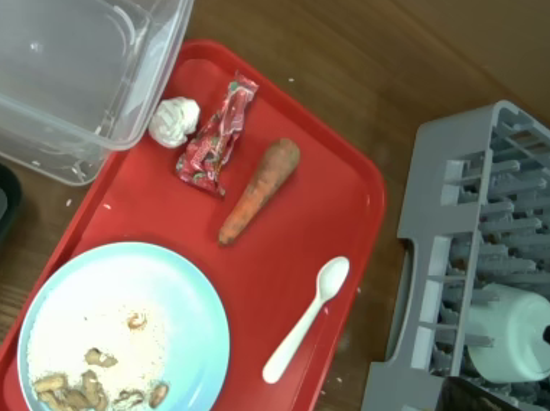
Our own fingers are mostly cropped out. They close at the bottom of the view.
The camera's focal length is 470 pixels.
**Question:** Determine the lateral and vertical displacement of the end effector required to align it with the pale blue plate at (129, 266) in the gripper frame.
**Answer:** 73 mm left, then 134 mm down.

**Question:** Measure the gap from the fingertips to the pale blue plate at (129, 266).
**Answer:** 328 mm.

